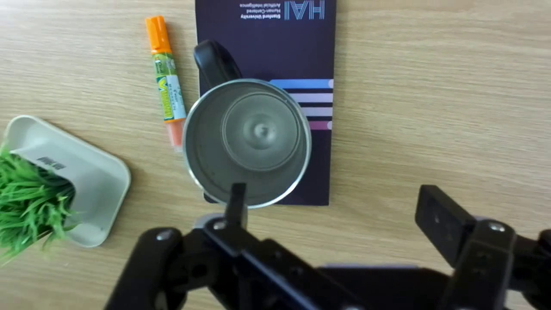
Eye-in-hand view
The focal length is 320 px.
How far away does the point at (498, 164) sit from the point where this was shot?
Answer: approx. 33.1 cm
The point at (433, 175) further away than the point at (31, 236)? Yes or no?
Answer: yes
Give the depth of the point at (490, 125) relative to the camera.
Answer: approx. 32.3 cm
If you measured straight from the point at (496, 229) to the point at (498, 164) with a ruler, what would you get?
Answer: approx. 26.6 cm
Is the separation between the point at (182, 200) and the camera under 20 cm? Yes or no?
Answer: no
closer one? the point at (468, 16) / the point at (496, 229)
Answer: the point at (496, 229)
